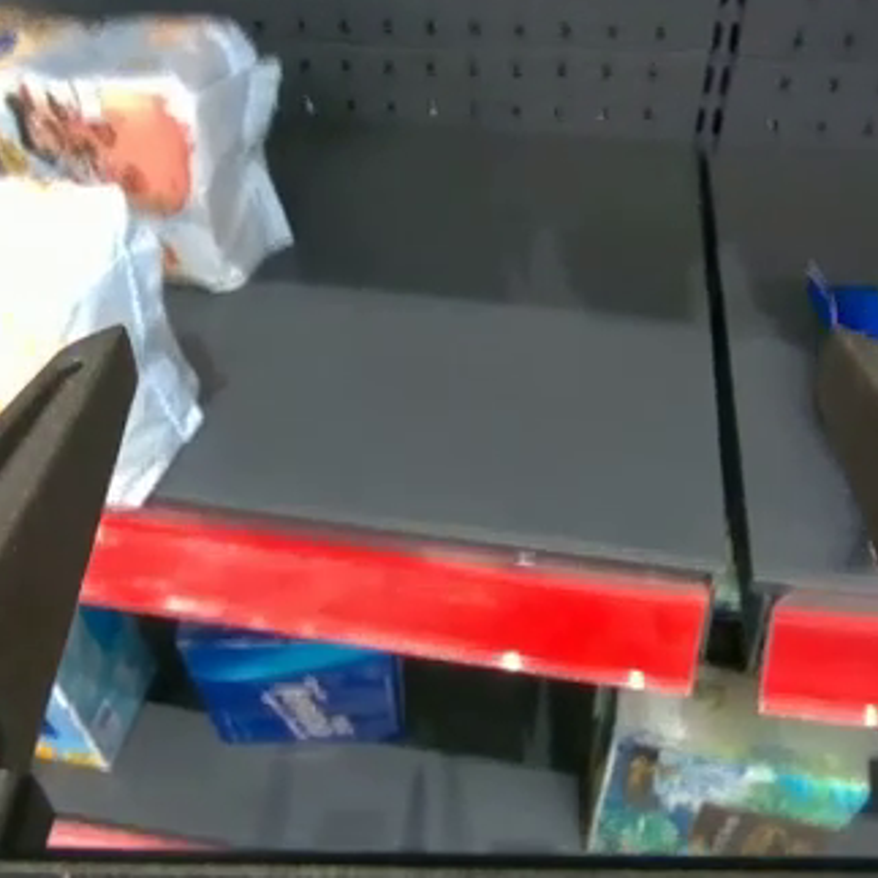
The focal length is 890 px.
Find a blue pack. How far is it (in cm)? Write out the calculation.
Position in the image: (286, 689)
Edges: (197, 681), (398, 701)
Size in pixels = √((398 - 197)² + (701 - 681)²) = 202 px
Real size ≈ 13.6 cm
Depth = focal length × real size / size in pixels = 890 × 13.6 / 202 = 59.9 cm
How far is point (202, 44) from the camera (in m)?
0.378
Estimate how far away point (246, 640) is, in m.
0.564
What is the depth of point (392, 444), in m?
0.352
